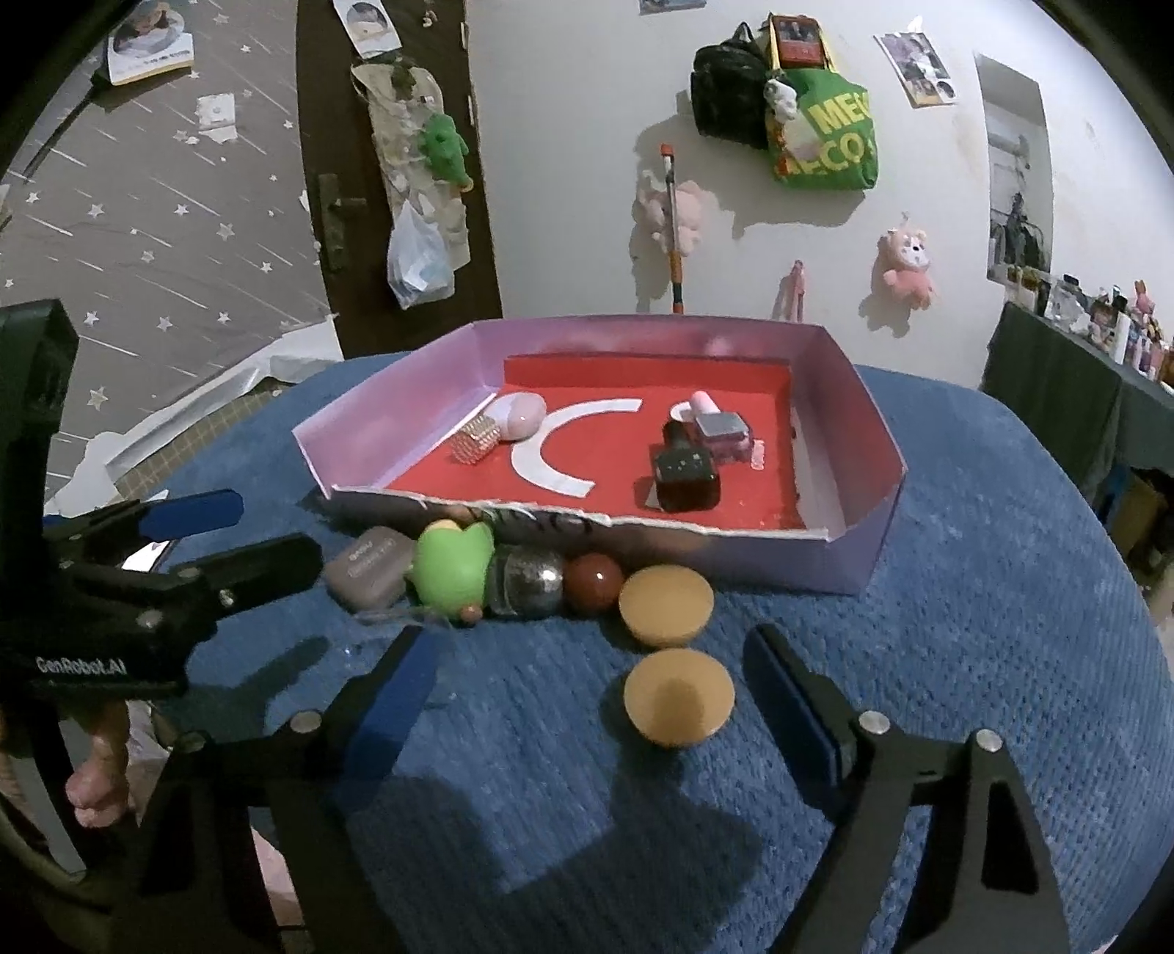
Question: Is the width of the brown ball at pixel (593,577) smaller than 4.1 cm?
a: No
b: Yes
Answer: b: Yes

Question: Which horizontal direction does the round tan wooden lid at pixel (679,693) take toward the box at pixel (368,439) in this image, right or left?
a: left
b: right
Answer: a: left

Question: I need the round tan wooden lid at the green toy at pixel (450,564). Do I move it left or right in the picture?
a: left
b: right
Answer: a: left

